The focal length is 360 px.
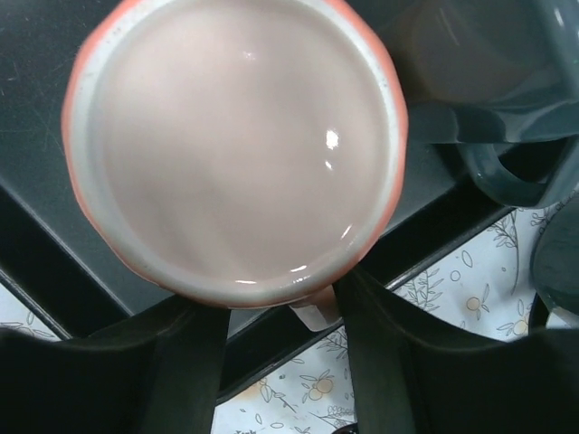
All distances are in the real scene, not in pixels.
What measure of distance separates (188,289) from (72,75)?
52 millimetres

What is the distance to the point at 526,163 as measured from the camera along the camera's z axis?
0.549ft

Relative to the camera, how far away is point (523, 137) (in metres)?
0.091

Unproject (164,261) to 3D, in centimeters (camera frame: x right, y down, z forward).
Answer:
(-2.9, 0.9, 8.2)

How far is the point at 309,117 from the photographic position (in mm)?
79

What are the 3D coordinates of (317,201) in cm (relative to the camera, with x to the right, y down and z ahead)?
(0.6, -0.5, 8.3)

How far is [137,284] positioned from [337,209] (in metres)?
0.130

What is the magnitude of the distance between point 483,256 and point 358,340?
0.128m

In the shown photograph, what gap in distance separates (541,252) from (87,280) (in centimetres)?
23.3

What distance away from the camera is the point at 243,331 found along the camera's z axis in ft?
0.614

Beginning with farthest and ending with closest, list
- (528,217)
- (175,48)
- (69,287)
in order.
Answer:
1. (528,217)
2. (69,287)
3. (175,48)

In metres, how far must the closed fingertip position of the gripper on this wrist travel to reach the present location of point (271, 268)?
0.063

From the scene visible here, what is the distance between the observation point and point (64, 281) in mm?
161

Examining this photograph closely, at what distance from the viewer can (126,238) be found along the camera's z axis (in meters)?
0.080

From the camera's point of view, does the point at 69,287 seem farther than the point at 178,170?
Yes

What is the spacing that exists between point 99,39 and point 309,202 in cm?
5.4

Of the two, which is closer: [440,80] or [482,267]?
[440,80]

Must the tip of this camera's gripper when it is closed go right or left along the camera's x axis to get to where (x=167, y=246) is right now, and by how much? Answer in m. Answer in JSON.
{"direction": "left", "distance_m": 0.027}

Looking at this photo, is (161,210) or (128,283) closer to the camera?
(161,210)

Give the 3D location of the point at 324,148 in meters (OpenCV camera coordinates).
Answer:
(0.008, -0.016, 0.081)

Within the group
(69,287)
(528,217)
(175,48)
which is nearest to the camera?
(175,48)

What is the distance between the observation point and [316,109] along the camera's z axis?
0.079m

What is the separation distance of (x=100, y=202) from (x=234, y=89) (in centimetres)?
3.8

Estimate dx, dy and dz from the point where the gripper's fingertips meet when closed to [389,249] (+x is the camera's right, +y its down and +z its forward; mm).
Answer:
(51, -5, 27)

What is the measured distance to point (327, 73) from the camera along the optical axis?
0.252 feet

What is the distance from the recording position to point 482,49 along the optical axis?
70 mm

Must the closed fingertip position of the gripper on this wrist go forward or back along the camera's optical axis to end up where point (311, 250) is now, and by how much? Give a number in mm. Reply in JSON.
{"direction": "back", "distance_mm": 63}
